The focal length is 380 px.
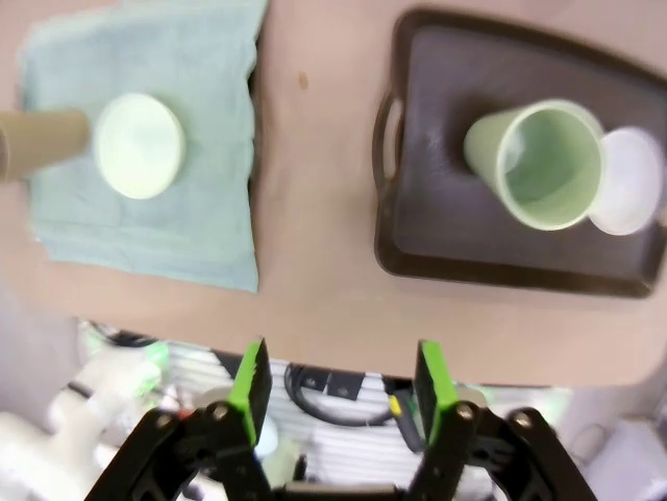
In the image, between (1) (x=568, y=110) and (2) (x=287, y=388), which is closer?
(1) (x=568, y=110)

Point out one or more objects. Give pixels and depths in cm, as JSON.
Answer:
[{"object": "dark tray", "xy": [449, 241], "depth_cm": 41.4}]

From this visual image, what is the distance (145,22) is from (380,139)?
308 millimetres

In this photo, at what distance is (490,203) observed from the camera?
0.392 metres

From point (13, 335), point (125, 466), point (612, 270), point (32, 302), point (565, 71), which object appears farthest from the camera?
point (13, 335)

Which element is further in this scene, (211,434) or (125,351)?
(125,351)

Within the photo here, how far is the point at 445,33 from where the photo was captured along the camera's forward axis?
0.333m

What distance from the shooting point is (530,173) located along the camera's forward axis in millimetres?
334

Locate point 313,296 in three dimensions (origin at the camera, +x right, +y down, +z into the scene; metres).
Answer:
(-0.026, 0.048, 0.466)

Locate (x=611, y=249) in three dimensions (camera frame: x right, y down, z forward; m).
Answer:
(0.347, -0.010, 0.388)

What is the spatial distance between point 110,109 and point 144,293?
0.267 meters

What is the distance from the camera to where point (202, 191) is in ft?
1.383

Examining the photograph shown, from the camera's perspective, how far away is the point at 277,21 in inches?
13.79

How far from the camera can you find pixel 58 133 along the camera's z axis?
0.349 meters

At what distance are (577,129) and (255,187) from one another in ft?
1.090

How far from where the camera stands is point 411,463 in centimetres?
75.6

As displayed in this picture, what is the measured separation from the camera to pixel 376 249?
406 millimetres

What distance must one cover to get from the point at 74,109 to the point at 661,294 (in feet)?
2.832
